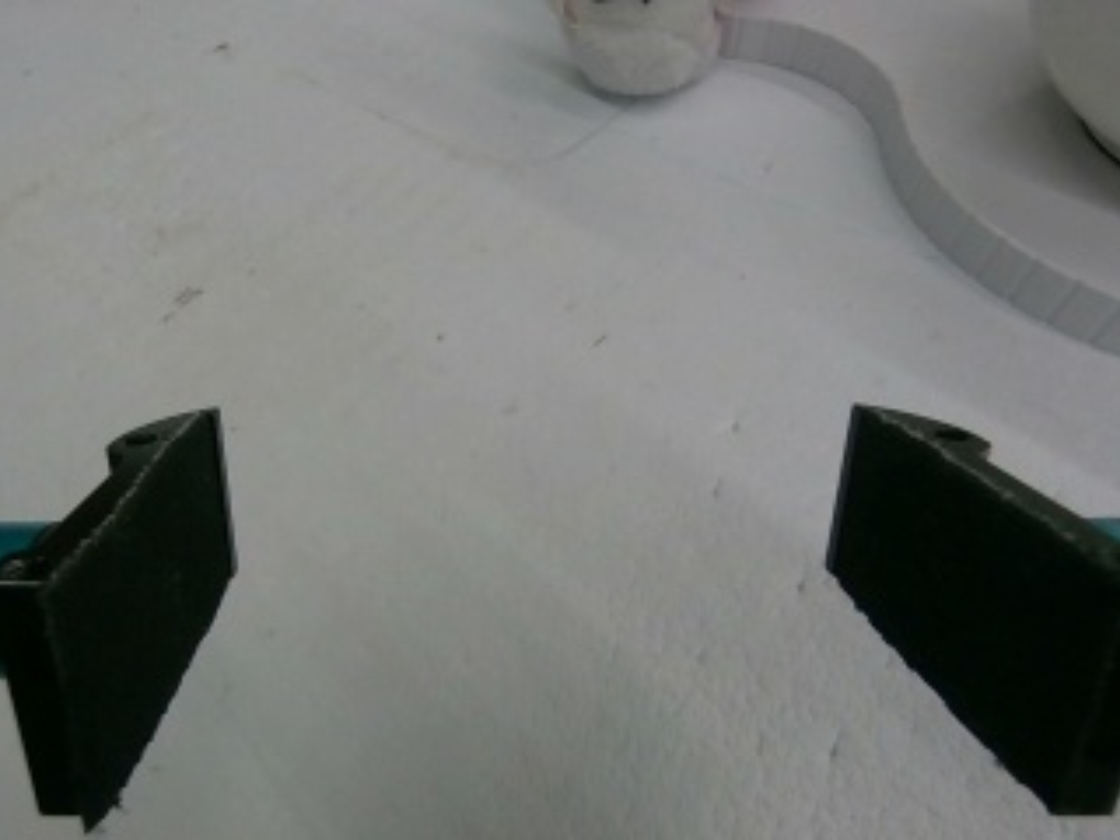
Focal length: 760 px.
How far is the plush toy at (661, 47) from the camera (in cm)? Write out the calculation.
Real span ~ 4.9 cm
Edge pixels: (572, 47), (715, 47)
Apparent span = 715 - 572 = 143 px
Depth = focal length * real span / apparent span = 760 * 4.9 / 143 = 26.0 cm
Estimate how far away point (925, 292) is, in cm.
20.3
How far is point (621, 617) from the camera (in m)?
0.162
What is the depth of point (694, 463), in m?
0.182
